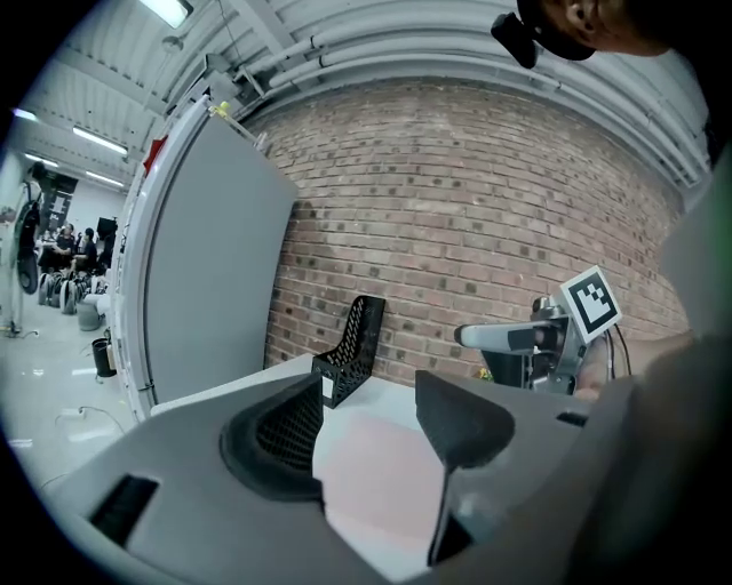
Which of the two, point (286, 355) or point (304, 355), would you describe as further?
point (286, 355)

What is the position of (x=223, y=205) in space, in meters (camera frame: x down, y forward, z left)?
(-0.270, 0.421, 0.462)

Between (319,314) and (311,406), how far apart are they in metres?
0.67

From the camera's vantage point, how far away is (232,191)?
1.427ft

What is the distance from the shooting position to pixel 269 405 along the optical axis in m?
0.05

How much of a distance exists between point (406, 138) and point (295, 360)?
1.10 m

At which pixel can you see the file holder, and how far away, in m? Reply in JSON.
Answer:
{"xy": [349, 349], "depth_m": 0.602}

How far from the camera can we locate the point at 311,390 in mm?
75

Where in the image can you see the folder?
(382, 467)

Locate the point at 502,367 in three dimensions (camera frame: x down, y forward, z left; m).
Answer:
(0.099, 0.177, -0.170)

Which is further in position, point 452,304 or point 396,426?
point 452,304

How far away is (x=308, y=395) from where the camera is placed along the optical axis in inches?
2.80

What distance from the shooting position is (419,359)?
0.60 metres

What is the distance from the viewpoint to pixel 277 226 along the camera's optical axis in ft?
2.17

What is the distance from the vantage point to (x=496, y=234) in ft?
1.78

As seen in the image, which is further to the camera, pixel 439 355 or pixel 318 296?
pixel 318 296

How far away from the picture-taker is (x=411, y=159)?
0.65 metres

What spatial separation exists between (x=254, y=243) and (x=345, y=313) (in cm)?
45.0

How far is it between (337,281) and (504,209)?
0.73 metres
